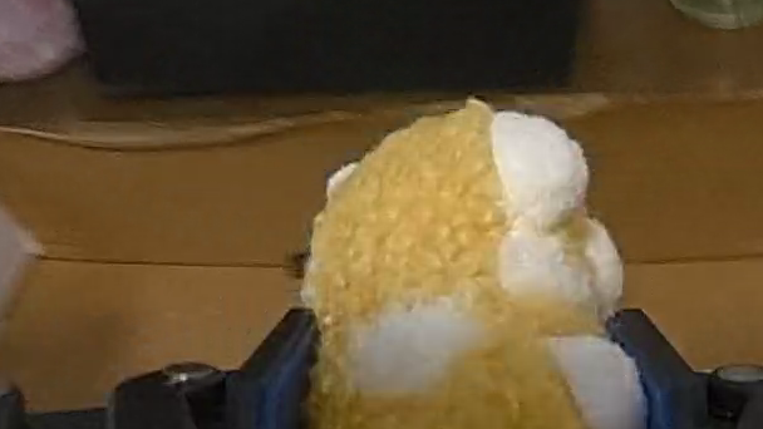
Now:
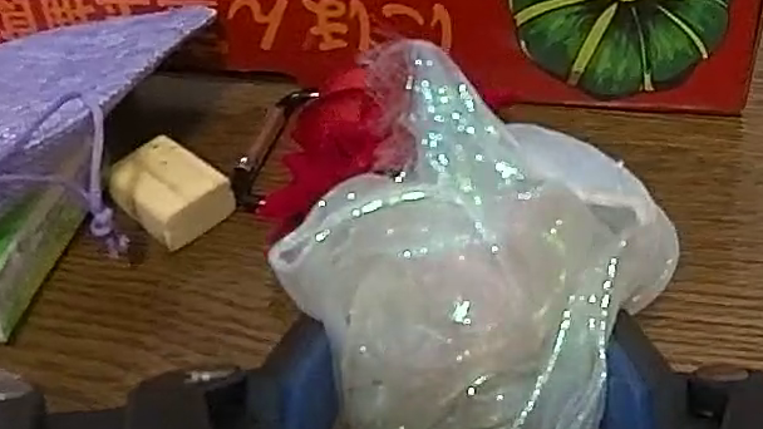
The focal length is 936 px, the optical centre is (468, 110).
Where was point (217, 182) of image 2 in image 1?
out of view
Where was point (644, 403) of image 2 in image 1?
on the gripper
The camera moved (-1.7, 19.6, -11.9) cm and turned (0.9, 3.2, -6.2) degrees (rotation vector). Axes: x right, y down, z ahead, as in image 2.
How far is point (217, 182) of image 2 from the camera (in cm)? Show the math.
Match in image 1: out of view, so can't triangulate
Estimated depth ≈ 23.2 cm
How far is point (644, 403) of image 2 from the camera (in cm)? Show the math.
Match in image 1: it moves with the camera, so can't triangulate
Estimated depth ≈ 10.4 cm
